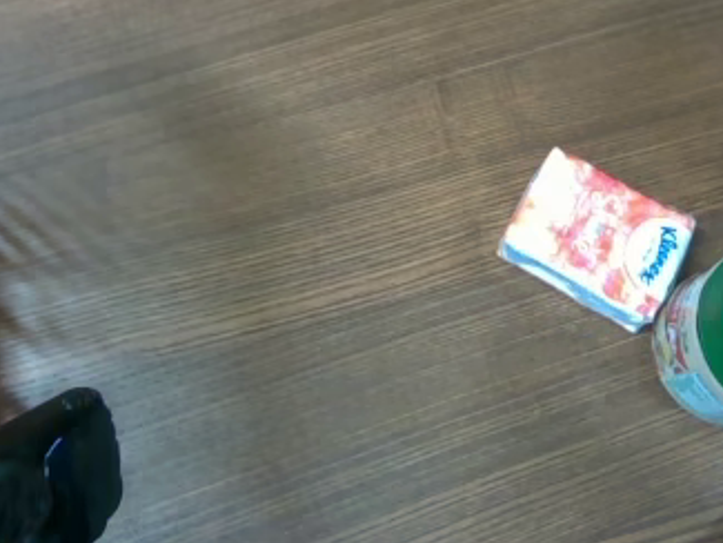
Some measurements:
### camera to the small red-and-white tissue packet distance pls
roughly 31.6 cm

### Is the small red-and-white tissue packet's width under 10 cm?
yes

